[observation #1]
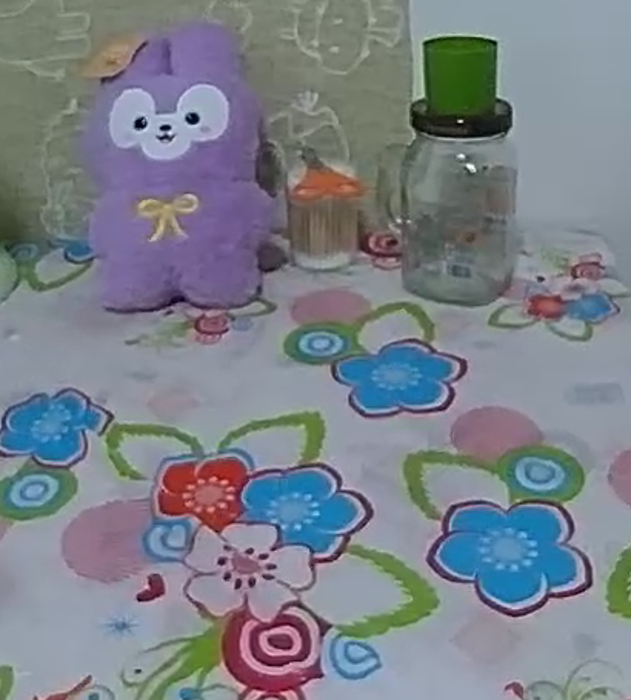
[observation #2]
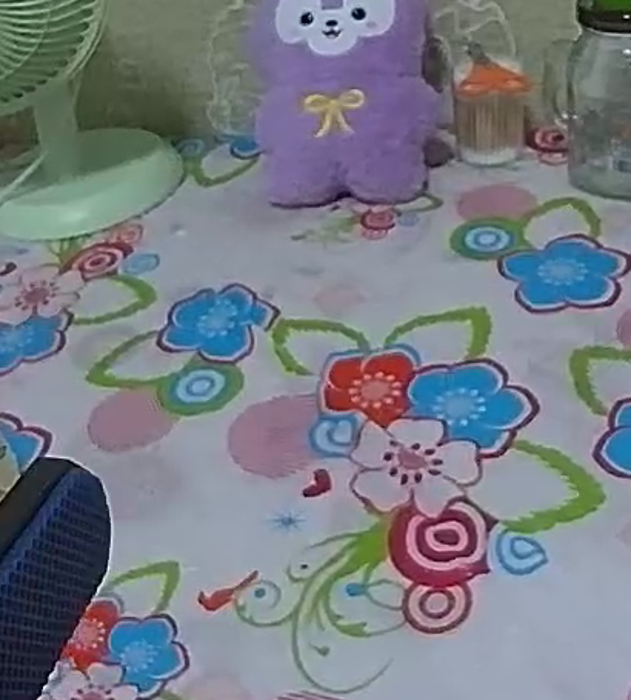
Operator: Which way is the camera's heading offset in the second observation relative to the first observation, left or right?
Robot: Left
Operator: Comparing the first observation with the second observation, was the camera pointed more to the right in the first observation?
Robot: Yes
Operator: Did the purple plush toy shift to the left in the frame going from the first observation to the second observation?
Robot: No
